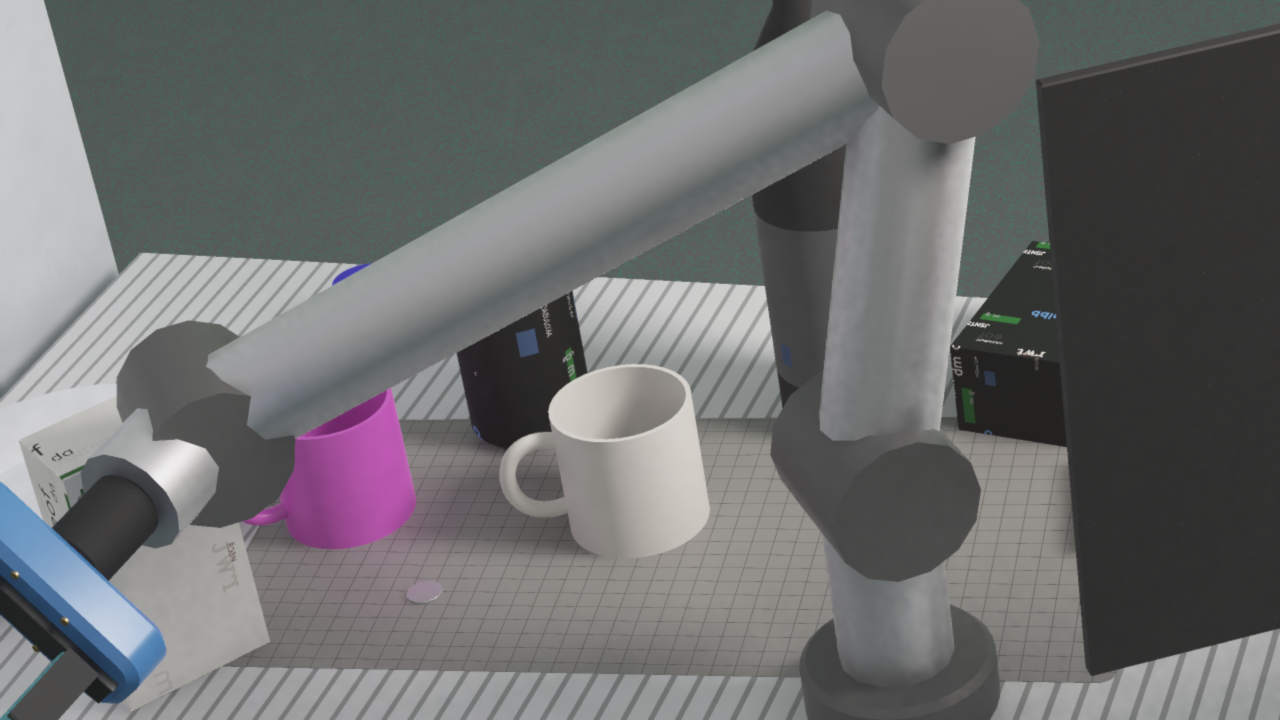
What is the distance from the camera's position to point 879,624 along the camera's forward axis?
1532mm

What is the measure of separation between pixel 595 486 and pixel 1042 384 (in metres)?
0.281

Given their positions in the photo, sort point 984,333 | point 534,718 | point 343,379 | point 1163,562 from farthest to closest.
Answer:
point 984,333 > point 534,718 > point 343,379 > point 1163,562

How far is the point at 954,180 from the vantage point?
141.9cm

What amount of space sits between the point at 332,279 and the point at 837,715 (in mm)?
698

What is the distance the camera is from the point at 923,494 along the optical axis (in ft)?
4.854

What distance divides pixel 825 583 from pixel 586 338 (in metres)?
0.352

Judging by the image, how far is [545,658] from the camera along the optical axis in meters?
1.679

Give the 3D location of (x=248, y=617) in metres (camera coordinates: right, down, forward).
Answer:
(-0.231, 0.152, 1.717)

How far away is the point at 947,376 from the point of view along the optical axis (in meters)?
1.877

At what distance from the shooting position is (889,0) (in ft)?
4.481

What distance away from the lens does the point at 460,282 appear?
4.861 ft

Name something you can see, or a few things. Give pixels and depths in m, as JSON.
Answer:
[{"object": "coin", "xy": [424, 592], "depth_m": 1.751}]

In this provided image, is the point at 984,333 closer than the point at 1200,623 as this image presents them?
No

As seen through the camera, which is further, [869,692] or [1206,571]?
[869,692]

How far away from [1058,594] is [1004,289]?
9.89 inches

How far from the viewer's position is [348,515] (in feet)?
5.891

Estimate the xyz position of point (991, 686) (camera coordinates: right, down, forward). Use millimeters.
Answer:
(189, 175, 1562)
